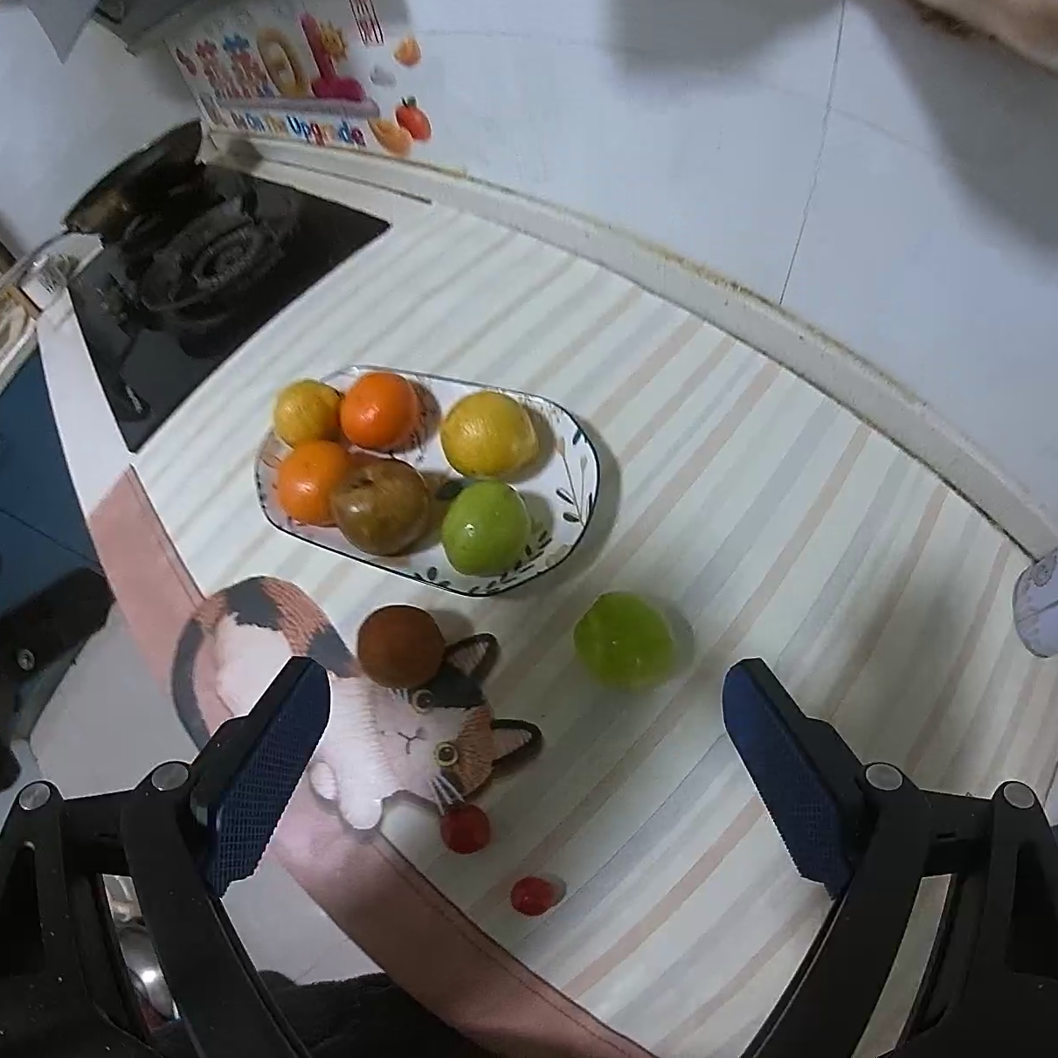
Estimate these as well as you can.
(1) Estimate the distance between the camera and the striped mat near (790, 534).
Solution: 35.6 cm.
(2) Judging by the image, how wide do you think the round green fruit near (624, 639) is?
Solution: 5.9 cm.
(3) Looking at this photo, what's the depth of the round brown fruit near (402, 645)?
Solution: 31.2 cm.
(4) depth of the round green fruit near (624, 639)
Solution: 29.6 cm.
